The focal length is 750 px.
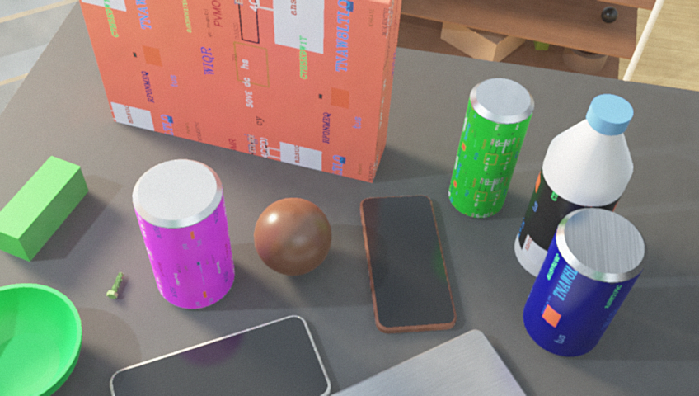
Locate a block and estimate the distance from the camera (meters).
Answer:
(40,208), 0.651 meters

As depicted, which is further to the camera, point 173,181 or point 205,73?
point 205,73

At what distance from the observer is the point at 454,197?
2.300ft

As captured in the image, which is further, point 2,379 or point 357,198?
point 357,198

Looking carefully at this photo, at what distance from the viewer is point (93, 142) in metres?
0.75

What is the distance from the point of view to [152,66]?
2.262ft

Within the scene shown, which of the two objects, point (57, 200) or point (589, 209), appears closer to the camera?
point (589, 209)

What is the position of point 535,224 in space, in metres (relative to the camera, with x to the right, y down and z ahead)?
(0.157, 0.023, 0.631)

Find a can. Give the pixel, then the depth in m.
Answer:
(490, 146), 0.627 m

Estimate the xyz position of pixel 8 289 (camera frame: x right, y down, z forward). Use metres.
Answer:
(-0.270, 0.072, 0.594)

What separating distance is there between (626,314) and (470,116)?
219 mm

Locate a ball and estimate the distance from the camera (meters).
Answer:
(293, 236), 0.611 meters

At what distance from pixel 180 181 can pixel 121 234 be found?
14.8cm

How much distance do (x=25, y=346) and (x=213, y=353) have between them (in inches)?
5.96

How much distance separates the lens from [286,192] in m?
0.72

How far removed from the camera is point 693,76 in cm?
194.1

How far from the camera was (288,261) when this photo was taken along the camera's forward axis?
2.023 ft

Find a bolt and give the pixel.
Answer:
(115, 286)

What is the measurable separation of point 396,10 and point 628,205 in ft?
0.99

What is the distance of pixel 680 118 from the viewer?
0.80 metres

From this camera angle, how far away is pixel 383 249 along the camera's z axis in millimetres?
670
